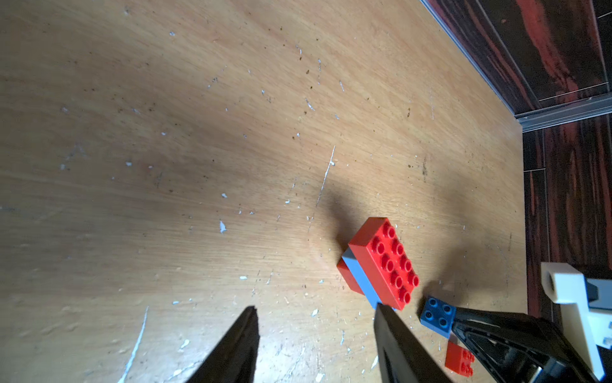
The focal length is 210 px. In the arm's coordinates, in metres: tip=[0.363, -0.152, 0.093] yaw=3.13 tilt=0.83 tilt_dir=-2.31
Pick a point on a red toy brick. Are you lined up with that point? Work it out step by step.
Red toy brick: pixel (377, 248)
Going straight down, the gripper lands at: (313, 315)
Offset right in the picture ~ 0.071 m
Offset up in the picture ~ 0.020 m
Picture right, in the arm's axes = (cos(yaw), sin(yaw)) = (cos(3.13), sin(3.13)) = (-1.000, 0.012)
Picture up, in the arm's axes = (-sin(yaw), cos(yaw)) = (-0.012, -1.000)
Move = offset right * picture right + offset up * picture up = 0.071 * (-1.000, 0.012) + 0.020 * (-0.012, -1.000) = (-0.071, -0.019) m
Target = tip + move = (0.363, -0.152) + (-0.071, -0.019) = (0.292, -0.171) m
Length of the move = sqrt((-0.071)**2 + (-0.019)**2) = 0.073 m
Lined up (within 0.02 m)? 0.073 >= 0.02, so no
